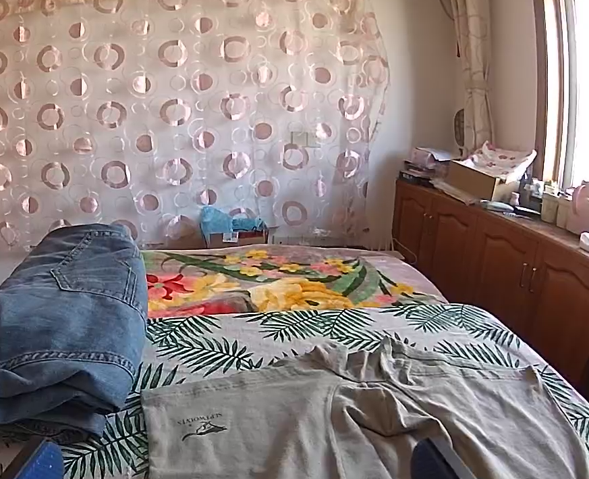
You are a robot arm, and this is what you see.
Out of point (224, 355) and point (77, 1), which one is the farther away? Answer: point (77, 1)
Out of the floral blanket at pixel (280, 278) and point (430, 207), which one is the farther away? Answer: point (430, 207)
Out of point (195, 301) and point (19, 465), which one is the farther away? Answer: point (195, 301)
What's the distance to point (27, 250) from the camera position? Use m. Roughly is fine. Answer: 1.9 metres
